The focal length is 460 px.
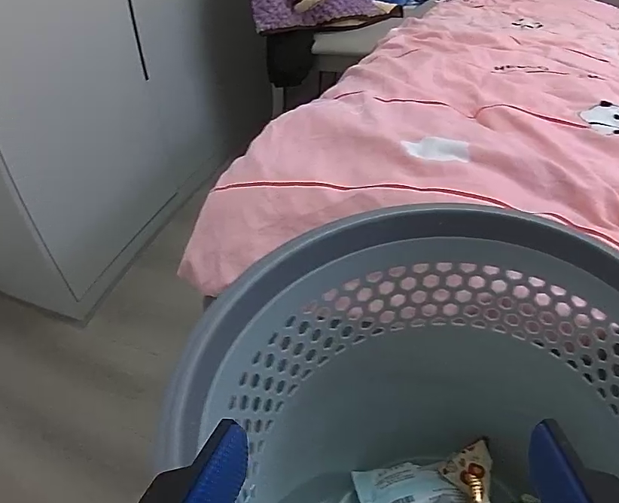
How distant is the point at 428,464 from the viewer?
36.0 cm

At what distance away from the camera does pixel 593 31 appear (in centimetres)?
107.9

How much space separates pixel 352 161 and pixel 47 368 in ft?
3.335

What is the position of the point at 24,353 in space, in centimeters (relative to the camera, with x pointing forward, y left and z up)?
(112.3, 82.7, -24.9)

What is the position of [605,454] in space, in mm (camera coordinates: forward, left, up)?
(227, -184, -124)

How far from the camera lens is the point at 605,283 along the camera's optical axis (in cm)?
21.9

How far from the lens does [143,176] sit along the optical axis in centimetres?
132.6

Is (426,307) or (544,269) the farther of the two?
(426,307)

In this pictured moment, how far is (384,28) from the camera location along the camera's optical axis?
1.337 metres

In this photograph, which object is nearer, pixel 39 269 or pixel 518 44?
pixel 518 44

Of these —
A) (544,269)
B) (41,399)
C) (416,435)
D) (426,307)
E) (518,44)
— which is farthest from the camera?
(41,399)

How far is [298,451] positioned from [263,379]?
77 mm

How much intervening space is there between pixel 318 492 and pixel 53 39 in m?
1.101

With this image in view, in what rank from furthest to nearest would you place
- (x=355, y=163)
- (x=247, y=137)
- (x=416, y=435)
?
(x=247, y=137)
(x=355, y=163)
(x=416, y=435)

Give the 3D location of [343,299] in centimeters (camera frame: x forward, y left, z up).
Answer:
(27.2, -2.0, -2.8)

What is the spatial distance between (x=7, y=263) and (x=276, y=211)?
1075 millimetres

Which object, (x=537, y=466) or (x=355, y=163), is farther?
(x=355, y=163)

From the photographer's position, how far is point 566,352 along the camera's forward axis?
0.845 feet

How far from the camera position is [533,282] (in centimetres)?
25.6

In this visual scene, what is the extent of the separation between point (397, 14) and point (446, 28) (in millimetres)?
530

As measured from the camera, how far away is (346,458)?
1.165 feet

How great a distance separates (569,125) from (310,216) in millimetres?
374

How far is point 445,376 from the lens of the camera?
0.319 m
